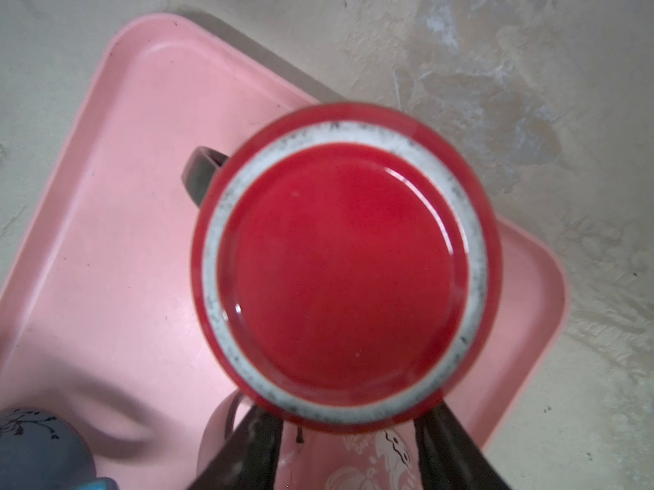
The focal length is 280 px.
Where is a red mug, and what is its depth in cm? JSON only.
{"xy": [383, 188], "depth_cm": 6.3}
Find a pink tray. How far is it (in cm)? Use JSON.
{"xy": [94, 349], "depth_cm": 16.4}
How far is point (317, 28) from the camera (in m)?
0.148
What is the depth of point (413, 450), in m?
0.113
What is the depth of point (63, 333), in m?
0.164
